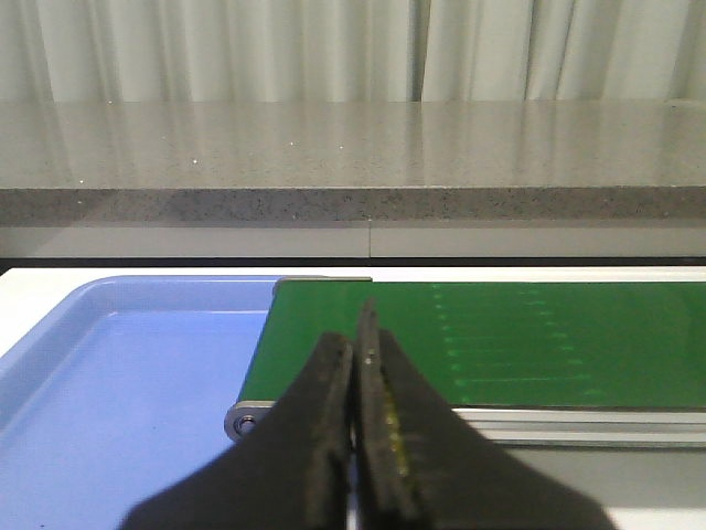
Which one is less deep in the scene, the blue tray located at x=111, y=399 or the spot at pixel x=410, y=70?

The blue tray located at x=111, y=399 is nearer the lens.

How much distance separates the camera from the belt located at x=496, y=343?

35.5 centimeters or so.

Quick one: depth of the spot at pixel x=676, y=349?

That's 34.5 centimeters.

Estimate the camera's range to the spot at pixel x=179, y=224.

Its depth is about 60.8 centimeters.

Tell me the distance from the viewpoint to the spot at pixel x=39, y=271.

About 61.0 centimeters from the camera.

